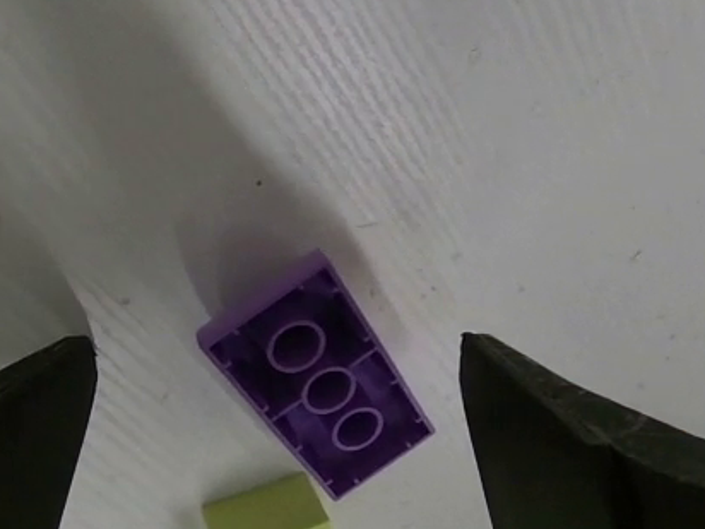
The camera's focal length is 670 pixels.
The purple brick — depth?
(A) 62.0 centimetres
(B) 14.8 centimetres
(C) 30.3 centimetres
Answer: B
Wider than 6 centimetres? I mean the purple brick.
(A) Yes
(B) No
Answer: B
